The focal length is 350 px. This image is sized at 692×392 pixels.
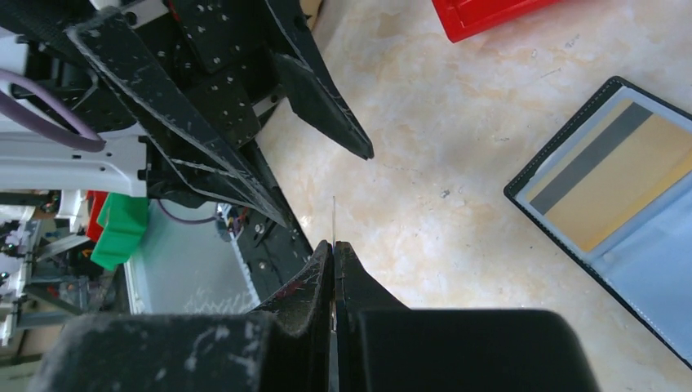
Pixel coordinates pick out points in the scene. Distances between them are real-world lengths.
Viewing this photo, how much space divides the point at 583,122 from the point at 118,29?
0.272 meters

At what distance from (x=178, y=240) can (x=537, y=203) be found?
66.1 centimetres

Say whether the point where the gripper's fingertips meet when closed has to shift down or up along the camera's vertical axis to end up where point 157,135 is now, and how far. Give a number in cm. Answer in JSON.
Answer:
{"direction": "up", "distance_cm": 5.3}

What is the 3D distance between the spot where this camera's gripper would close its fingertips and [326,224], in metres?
0.269

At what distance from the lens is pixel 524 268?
0.260 m

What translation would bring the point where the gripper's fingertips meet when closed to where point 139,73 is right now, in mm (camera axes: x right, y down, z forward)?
(-88, -76, 6)

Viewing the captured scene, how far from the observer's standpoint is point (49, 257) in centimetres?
317.3

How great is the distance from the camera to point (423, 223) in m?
0.325

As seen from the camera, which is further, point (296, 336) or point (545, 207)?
point (545, 207)

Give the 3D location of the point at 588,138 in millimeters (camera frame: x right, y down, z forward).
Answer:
(159, -39, 229)

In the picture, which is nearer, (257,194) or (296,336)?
(296,336)

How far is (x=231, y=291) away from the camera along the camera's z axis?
21.11 inches

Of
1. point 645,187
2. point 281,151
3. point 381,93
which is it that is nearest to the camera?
point 645,187

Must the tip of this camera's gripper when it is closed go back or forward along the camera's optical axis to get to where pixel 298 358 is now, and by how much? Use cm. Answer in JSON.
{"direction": "back", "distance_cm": 10.2}

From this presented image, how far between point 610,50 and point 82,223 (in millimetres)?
1494

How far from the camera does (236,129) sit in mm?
223

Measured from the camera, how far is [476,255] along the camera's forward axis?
0.286 m

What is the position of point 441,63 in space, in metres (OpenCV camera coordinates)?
(0.089, -0.126, 0.329)

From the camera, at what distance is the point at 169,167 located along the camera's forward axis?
1.387ft

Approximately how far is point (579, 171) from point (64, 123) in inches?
14.96

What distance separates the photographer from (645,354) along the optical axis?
0.208 meters

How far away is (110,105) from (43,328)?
4.653 meters

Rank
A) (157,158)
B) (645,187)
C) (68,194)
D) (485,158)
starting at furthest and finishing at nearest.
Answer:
(68,194), (157,158), (485,158), (645,187)

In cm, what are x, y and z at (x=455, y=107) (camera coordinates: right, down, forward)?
(9.8, -8.1, 31.4)

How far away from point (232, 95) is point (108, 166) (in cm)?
26.8

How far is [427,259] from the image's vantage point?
318 mm

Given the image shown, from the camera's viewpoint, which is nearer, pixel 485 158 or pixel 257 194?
pixel 257 194
